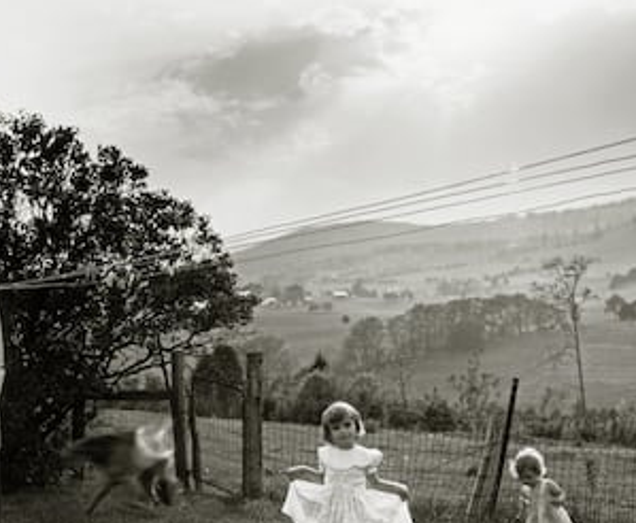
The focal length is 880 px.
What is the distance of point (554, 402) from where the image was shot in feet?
110

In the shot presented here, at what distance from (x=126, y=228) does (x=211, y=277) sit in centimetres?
159

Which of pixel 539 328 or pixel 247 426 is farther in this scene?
pixel 539 328

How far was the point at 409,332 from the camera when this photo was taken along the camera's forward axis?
150 ft

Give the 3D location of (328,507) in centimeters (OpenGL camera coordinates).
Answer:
(8, -197, -691)

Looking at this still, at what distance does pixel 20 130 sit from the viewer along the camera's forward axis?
1430 centimetres

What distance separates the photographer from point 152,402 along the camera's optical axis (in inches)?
544

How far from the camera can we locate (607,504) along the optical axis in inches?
523

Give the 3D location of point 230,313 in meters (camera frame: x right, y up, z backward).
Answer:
(-1.47, -0.89, -14.70)

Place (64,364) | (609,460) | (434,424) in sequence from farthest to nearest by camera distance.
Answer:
(434,424), (609,460), (64,364)

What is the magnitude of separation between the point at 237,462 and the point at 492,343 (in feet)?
117

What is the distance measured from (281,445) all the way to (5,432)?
26.3 feet

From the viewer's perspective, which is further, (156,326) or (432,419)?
(432,419)

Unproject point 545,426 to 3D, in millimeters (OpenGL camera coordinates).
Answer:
(6525, -4749, -24962)

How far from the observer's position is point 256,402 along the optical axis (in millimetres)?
12189

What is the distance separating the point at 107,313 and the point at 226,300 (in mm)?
1986

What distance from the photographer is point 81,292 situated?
13.7m

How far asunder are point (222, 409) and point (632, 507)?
7536 millimetres

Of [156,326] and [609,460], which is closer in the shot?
[156,326]

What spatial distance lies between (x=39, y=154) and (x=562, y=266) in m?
27.7

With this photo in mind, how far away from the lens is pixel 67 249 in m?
14.0

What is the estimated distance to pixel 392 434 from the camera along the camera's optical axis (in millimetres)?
22581

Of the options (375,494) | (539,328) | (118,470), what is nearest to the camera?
(375,494)
